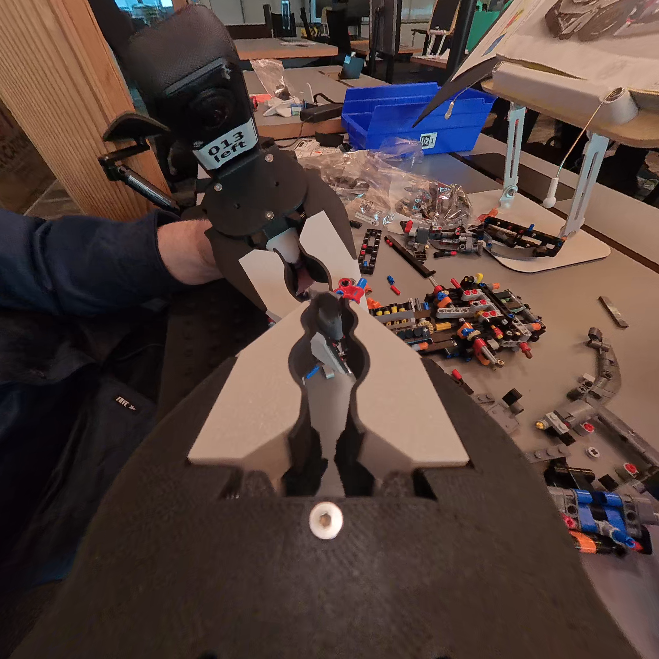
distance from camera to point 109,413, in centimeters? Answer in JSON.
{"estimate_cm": 31.9}
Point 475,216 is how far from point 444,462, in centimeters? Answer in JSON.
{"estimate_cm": 46.5}
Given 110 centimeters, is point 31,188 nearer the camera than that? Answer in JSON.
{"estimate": false}
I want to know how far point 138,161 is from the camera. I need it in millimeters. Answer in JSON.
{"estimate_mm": 646}
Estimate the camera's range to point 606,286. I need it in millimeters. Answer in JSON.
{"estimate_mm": 343}
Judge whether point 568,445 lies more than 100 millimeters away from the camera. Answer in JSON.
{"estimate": true}
